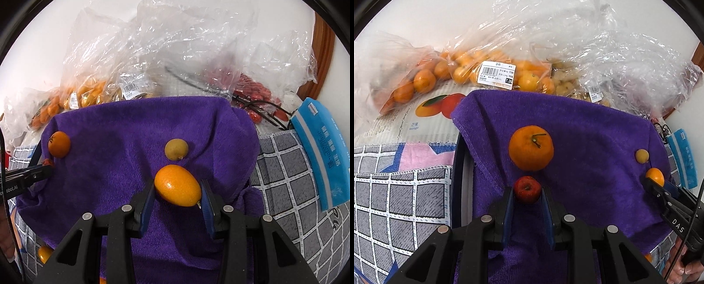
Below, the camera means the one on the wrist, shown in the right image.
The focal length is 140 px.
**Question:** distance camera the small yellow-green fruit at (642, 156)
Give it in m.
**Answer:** 0.179m, roughly.

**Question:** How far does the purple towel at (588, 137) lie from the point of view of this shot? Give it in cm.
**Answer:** The purple towel at (588, 137) sits about 18.7cm away.

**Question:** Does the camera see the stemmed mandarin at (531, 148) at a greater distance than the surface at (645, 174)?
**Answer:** Nope

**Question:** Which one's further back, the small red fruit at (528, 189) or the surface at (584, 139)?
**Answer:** I think the surface at (584, 139).

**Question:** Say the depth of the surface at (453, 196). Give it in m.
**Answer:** I'd say 0.093m.

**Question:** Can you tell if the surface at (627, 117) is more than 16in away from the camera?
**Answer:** Nope

